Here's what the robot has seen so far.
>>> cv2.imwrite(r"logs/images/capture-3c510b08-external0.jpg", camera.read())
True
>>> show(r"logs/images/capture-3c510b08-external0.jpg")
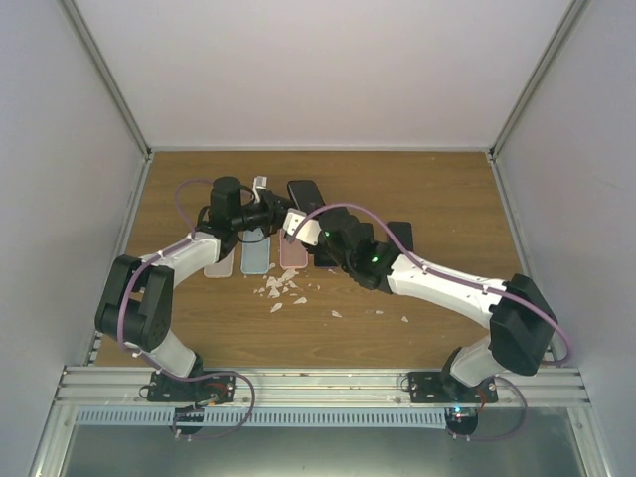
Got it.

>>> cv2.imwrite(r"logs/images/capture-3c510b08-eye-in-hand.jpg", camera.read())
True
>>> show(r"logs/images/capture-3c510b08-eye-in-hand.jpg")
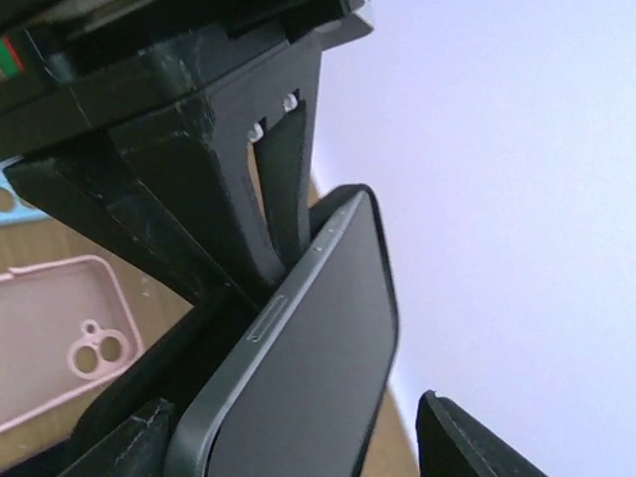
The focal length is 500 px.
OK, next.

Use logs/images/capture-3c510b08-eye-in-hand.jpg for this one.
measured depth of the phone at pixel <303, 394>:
11.4 cm
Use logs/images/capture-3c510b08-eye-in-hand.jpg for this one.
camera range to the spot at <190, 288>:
12.4 cm
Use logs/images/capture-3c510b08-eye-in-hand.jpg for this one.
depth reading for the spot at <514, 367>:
50.6 cm
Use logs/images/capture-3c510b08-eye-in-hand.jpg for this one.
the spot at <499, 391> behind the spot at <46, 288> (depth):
23.5 cm
